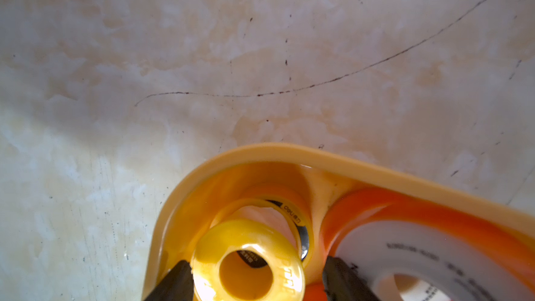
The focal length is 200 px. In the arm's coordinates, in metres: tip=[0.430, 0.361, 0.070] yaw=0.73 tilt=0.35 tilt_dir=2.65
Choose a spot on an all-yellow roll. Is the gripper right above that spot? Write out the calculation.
All-yellow roll: at (209, 294)
Spot straight below the gripper: (263, 257)
Gap right in the picture ≈ -0.023 m
Gap up in the picture ≈ -0.008 m
Picture right, in the arm's axes = (cos(yaw), sin(yaw)) = (cos(0.73), sin(0.73)) = (0.745, 0.667)
Picture up, in the arm's axes = (-sin(yaw), cos(yaw)) = (-0.667, 0.745)
Move = gap right × picture right + gap up × picture up = -0.023 × (0.745, 0.667) + (-0.008) × (-0.667, 0.745) = (-0.012, -0.021) m
Goal = tip + move = (0.430, 0.361) + (-0.012, -0.021) = (0.418, 0.340) m
Length of the move = √((-0.012)² + (-0.021)²) = 0.024 m
Lined up (within 0.02 m)? 0.024 ≥ 0.02, so no
